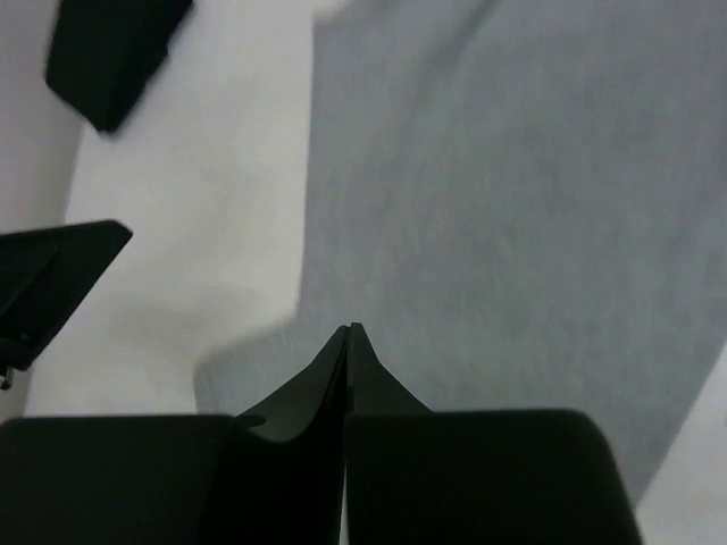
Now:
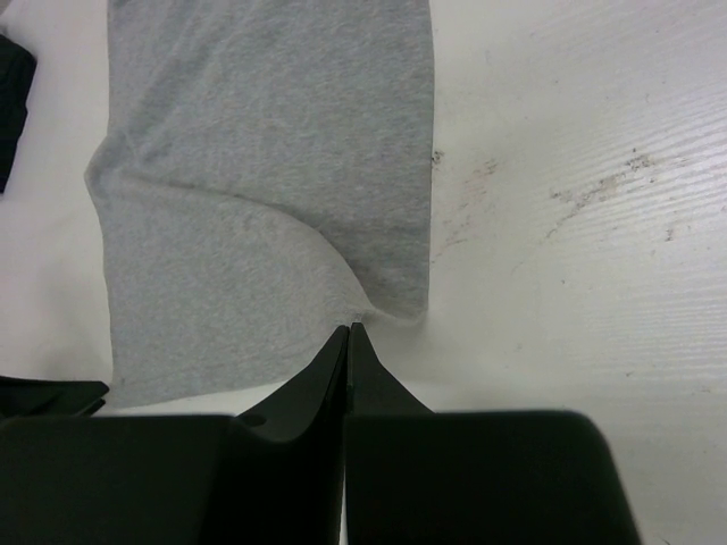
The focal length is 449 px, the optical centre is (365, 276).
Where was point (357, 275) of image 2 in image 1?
hidden
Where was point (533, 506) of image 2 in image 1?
on the gripper
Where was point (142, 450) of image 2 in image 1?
on the gripper
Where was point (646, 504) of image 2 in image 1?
out of view
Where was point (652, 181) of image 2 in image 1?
out of view
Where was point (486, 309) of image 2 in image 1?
out of view
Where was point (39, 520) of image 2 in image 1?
on the gripper
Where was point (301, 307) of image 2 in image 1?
hidden
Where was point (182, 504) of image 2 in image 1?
on the gripper
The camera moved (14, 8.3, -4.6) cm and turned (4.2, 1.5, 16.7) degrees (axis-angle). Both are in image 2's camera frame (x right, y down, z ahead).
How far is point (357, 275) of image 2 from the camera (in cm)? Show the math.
Same point in image 1: hidden, so can't triangulate
Depth ≈ 27.3 cm
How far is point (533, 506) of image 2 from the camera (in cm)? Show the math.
Same point in image 1: it moves with the camera, so can't triangulate
Depth ≈ 2.9 cm
